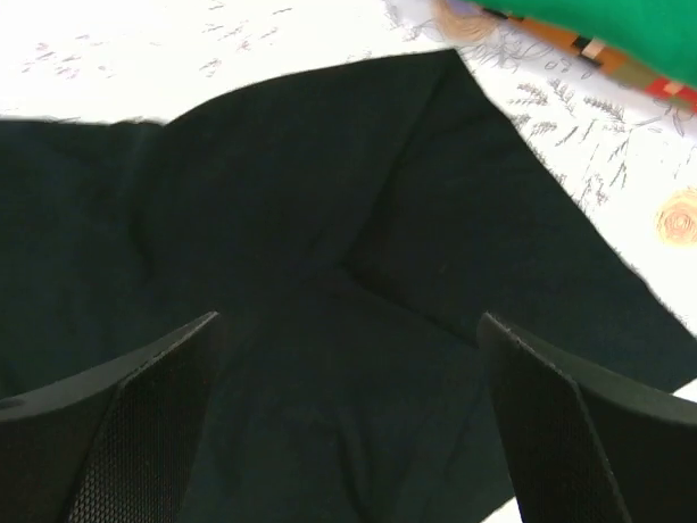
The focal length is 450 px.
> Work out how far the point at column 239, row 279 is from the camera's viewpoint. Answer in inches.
11 inches
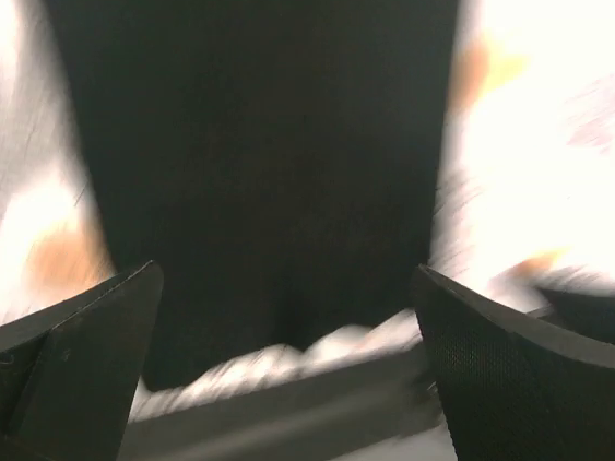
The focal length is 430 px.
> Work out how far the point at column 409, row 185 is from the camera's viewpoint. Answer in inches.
12 inches
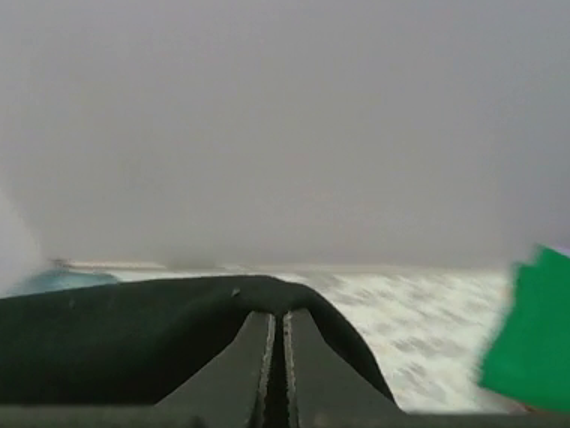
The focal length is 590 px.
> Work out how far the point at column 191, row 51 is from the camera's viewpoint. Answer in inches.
31 inches
